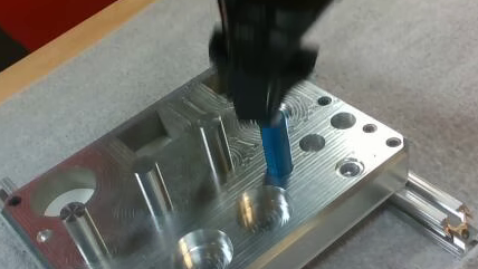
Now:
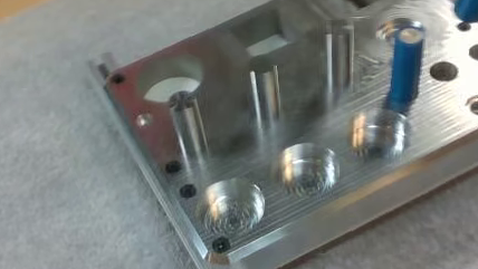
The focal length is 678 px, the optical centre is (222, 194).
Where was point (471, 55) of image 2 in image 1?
[333, 124]
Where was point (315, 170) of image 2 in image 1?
[212, 253]
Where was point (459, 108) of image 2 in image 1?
[331, 173]
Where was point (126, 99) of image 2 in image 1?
[25, 219]
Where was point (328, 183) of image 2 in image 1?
[226, 262]
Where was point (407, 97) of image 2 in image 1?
[282, 172]
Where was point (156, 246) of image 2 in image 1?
out of view
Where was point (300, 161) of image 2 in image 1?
[197, 247]
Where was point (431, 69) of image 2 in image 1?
[300, 143]
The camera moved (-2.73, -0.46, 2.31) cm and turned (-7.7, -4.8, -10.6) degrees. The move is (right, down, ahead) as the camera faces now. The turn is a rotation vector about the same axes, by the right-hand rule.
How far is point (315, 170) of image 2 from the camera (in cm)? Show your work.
Same point in image 1: (212, 253)
Lens distortion: small
With the camera's turn undone = (212, 253) rotated by (7.7, 4.8, 10.6) degrees = (266, 165)
Parallax in x = 266 - 315 = -49 px
Pixels from centre = 266 - 222 = 44 px
Depth = (focal length × move right - pixels from centre × move ahead) / parallax = (678 × (-2.73) - 44 × 2.31) / (-49) = (-1850.94 - 101.64) / (-49) = -1952.58 / (-49) = 39.8 cm
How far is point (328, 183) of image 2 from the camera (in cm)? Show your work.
Same point in image 1: (226, 262)
Lens distortion: small
With the camera's turn undone = (226, 262) rotated by (7.7, 4.8, 10.6) degrees = (278, 176)
Parallax in x = 278 - 328 = -50 px
Pixels from centre = 278 - 222 = 56 px
Depth = (focal length × move right - pixels from centre × move ahead) / parallax = (678 × (-2.73) - 56 × 2.31) / (-50) = (-1850.94 - 129.36) / (-50) = -1980.3 / (-50) = 39.6 cm
